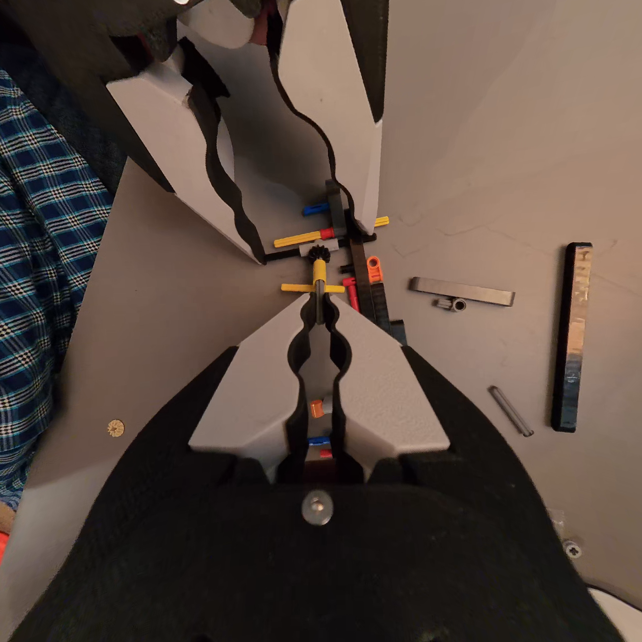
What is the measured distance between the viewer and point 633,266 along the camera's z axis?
0.469ft

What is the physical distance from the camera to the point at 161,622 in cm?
3.7

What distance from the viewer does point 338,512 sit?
0.05 m

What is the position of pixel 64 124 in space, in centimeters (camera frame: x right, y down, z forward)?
(-19.6, -15.0, 20.6)

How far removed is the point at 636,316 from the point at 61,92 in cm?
42.0

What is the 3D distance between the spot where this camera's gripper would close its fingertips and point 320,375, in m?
0.06

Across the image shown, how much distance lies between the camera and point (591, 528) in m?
0.15

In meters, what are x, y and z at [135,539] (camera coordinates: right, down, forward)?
(-0.031, 0.037, 0.045)

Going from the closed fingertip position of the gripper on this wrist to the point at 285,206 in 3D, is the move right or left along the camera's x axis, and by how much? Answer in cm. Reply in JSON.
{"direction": "left", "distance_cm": 2.4}

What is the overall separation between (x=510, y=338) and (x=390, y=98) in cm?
15.9

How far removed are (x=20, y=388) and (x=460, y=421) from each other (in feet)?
0.79

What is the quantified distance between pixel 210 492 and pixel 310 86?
0.395ft

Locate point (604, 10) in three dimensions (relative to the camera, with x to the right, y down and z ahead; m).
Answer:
(0.148, -0.162, 0.140)

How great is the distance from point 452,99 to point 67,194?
0.887 feet

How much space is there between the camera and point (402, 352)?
0.302 ft

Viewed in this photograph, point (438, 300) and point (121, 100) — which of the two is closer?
point (121, 100)

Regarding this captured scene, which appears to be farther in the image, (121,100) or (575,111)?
(575,111)

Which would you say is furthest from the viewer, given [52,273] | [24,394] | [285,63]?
[52,273]

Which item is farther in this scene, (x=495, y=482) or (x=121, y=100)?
(x=121, y=100)

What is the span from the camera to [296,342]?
0.321ft

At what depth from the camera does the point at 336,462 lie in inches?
6.96

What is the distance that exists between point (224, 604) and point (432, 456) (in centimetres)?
4.7

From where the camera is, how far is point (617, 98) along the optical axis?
0.463 feet

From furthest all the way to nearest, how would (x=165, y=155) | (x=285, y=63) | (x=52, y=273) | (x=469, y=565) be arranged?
(x=52, y=273), (x=165, y=155), (x=285, y=63), (x=469, y=565)

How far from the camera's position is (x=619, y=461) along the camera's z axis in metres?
0.15

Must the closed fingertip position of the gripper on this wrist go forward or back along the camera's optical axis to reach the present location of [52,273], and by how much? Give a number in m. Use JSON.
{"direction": "forward", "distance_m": 0.053}

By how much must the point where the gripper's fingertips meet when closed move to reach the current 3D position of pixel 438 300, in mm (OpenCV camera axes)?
(70, 2, 10)
